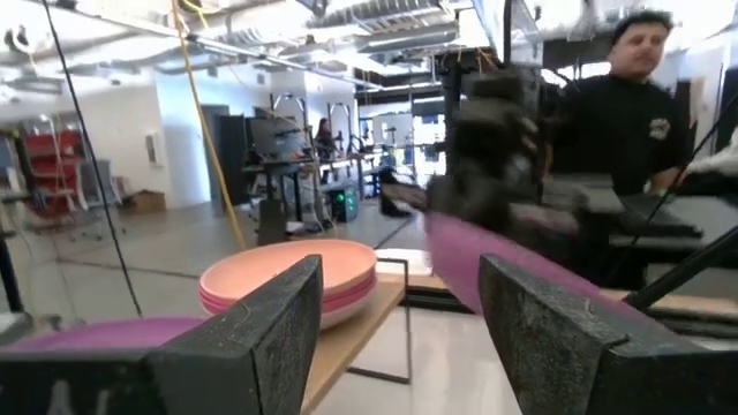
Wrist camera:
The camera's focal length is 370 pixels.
Operator: Tell me the distance between the camera and the person located at [623, 105]. [m]
Robot: 1.19
Operator: Looking at this photo, what's the depth of the spot at [264, 22]? [m]
Robot: 3.92
Operator: Does the spot at [102, 317] lie farther from the camera than the spot at [179, 280]?
Robot: No
Operator: Could you tell me how far apart the person located at [623, 105] and the spot at [264, 22] really are? [m]
Robot: 3.74
Operator: Measure how much further back the spot at [156, 72] is relative to the spot at [191, 297]. [m]
Robot: 2.32
Operator: Give me the range from the camera to the spot at [397, 125]. [m]
Robot: 4.80
Operator: Guess how far the spot at [96, 309] is from the lens. [m]
Robot: 2.58
